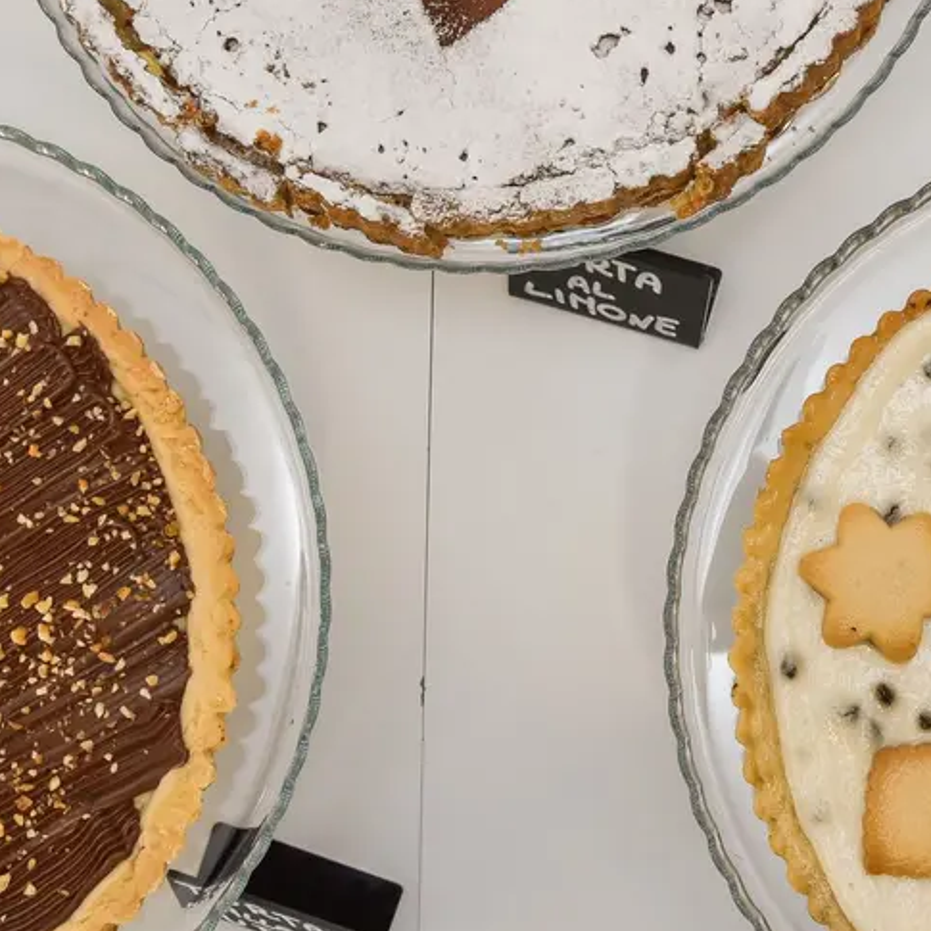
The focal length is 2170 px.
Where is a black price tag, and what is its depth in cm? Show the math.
Location: (298, 899)
Opposite edges: (171, 872), (390, 928)
Span in the image = √((390 − 171)² + (928 − 872)²) = 226 px
Actual span ≈ 7.7 cm
Depth = focal length × actual span ÷ span in the image = 2170 × 7.7 ÷ 226 = 73.9 cm
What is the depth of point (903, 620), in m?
0.662
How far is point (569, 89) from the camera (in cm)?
69.9
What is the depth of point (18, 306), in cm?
72.7
